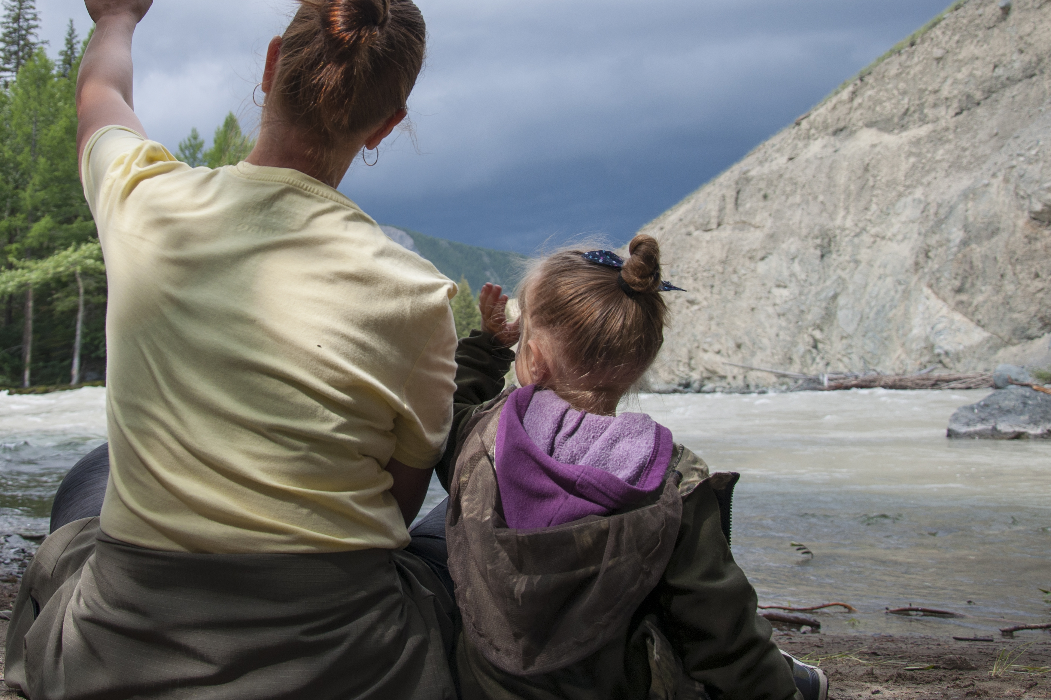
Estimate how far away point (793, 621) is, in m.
3.857
